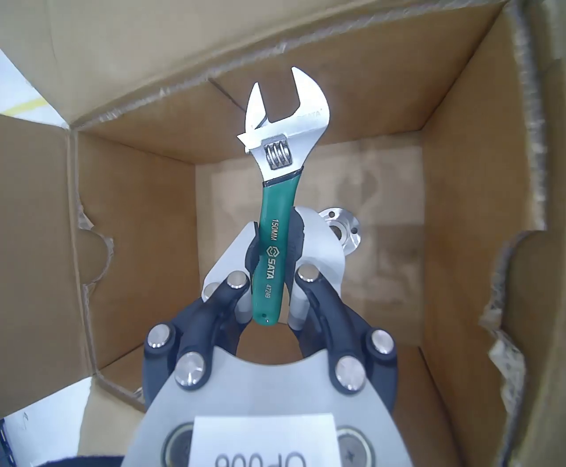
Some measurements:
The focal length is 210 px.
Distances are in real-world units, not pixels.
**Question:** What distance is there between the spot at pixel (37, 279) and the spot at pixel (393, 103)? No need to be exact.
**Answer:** 290 mm

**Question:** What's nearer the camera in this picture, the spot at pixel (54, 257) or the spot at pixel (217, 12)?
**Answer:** the spot at pixel (217, 12)

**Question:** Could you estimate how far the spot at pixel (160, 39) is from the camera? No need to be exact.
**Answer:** 103 mm

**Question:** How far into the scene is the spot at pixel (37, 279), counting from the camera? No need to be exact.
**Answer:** 144 mm

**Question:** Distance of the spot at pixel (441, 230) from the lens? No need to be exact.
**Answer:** 170 mm

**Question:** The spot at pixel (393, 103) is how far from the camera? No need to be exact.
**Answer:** 151 mm

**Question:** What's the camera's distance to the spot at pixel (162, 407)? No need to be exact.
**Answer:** 51 mm

